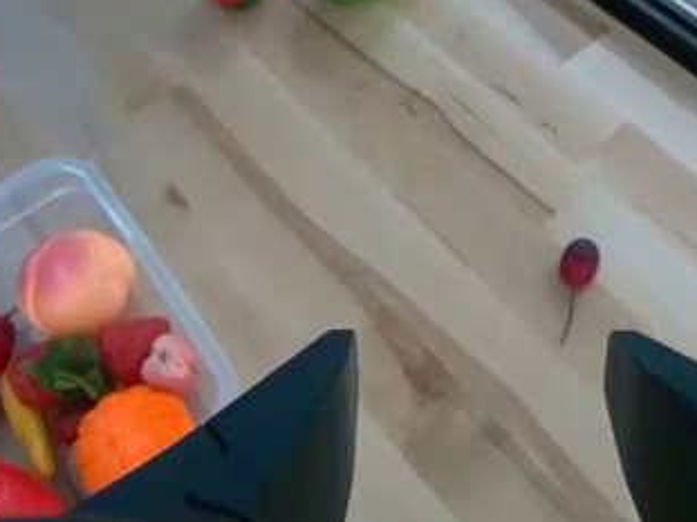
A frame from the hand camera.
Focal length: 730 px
- Could you work out the distance between the red fruit @ (x=128, y=339) and the small pink fruit @ (x=79, y=269)?
- 41 mm.
- What is the depth value of the small pink fruit @ (x=79, y=269)?
- 343 mm.
- Determine the physical width of the small pink fruit @ (x=79, y=269).
- 49 mm.
- The red fruit @ (x=128, y=339) is how far from the camera?
- 340 mm.
